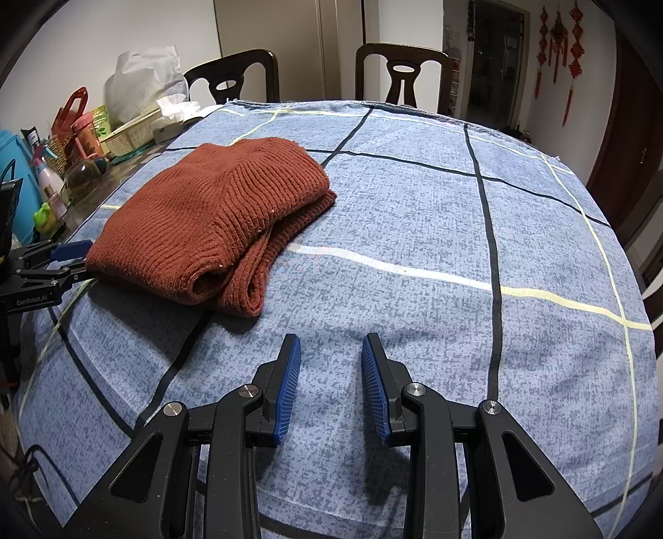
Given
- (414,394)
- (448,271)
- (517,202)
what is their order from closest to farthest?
(414,394), (448,271), (517,202)

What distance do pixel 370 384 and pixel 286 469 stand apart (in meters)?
0.054

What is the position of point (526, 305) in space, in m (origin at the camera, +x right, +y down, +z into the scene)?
(0.126, 0.017, 0.127)

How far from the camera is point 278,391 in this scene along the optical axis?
80mm

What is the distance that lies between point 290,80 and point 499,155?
1021 millimetres

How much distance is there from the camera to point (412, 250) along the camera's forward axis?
16.4 centimetres

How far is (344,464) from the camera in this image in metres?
0.088

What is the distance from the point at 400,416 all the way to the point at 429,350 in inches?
2.24

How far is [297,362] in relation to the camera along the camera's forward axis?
11.4 centimetres

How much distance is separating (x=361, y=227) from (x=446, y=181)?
121mm

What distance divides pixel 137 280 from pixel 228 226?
6.6 centimetres

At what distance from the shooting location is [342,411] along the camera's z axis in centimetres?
10.4

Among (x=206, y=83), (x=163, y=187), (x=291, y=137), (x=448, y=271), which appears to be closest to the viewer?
(x=448, y=271)

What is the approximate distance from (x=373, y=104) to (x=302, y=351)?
16.65 inches

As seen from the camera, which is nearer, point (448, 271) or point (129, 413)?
point (129, 413)

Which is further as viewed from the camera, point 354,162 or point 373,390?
point 354,162

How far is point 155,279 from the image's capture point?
0.372 ft

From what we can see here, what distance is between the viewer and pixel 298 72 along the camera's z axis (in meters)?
0.841

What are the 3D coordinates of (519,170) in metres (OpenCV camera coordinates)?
(0.255, -0.144, 0.247)

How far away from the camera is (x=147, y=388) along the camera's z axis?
10.8 centimetres

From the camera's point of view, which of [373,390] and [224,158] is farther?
[224,158]

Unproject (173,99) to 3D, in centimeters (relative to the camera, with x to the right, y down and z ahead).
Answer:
(-40.2, -46.1, 44.3)

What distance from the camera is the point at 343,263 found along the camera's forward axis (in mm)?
157
